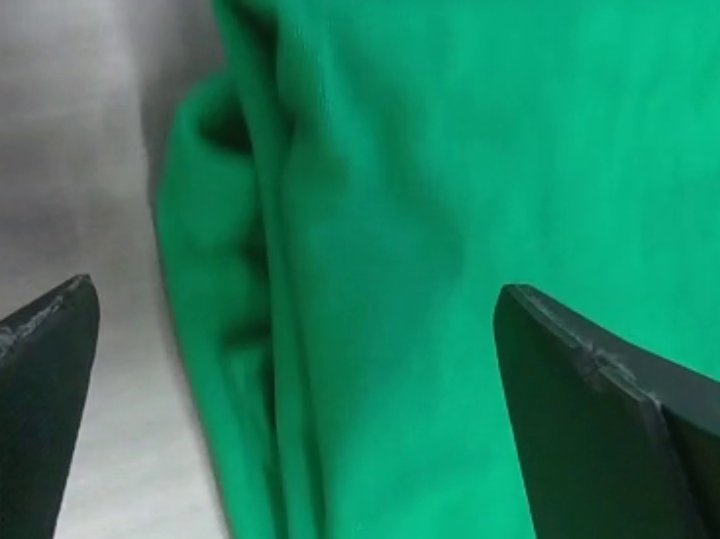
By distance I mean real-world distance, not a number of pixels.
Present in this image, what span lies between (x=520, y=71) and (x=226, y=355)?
0.095m

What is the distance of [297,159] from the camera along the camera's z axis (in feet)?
0.515

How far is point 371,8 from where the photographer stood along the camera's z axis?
6.15 inches

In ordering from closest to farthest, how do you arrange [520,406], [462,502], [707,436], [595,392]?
[707,436] < [595,392] < [520,406] < [462,502]

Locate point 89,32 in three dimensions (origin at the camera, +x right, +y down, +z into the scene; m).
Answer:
(-0.052, -0.046, 0.143)

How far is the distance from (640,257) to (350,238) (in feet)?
0.329

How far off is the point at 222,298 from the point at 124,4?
6.5cm

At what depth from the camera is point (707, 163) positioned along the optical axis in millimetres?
229

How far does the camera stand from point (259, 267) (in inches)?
6.63

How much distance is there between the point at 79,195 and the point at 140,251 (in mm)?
17

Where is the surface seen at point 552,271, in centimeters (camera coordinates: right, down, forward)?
(5.0, 0.0, 20.6)

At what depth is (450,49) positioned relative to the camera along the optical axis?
0.554 ft

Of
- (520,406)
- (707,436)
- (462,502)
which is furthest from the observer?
(462,502)

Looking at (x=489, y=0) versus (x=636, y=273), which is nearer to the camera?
(x=489, y=0)

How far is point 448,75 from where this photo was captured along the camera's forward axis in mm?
170

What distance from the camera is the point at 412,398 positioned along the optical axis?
0.188 meters

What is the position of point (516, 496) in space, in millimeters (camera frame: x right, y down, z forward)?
(42, 61, 216)

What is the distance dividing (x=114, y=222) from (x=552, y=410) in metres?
0.091

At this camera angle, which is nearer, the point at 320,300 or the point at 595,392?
the point at 595,392

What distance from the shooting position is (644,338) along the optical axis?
0.233 metres

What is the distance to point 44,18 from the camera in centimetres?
13.9

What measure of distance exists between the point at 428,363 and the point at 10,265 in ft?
0.317
